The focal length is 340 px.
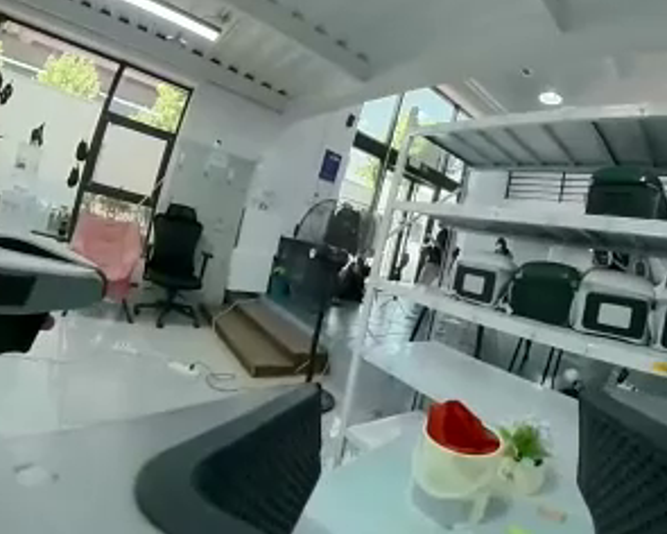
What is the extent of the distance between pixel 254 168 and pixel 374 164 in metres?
2.40

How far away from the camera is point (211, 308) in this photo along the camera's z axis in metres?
4.13

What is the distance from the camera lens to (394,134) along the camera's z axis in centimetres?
590.6

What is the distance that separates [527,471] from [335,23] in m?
3.10

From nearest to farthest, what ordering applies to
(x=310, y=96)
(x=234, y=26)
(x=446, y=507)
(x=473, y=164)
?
(x=446, y=507) → (x=473, y=164) → (x=234, y=26) → (x=310, y=96)

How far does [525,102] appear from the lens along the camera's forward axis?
5.17 metres

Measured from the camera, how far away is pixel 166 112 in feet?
13.32

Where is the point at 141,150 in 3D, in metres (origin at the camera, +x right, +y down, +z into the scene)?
(-2.433, -1.328, 4.070)

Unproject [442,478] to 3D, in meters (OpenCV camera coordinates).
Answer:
(0.188, 0.430, 0.611)

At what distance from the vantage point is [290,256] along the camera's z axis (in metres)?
4.44

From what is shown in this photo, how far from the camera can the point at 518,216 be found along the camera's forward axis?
1115 mm

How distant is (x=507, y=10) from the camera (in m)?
1.60

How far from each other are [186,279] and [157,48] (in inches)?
102.70

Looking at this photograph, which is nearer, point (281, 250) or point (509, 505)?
point (509, 505)

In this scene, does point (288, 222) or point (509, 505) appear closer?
point (509, 505)

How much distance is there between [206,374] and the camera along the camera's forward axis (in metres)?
2.63

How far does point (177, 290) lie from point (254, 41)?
103.54 inches

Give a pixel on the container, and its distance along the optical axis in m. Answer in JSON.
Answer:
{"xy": [460, 460], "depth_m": 0.591}
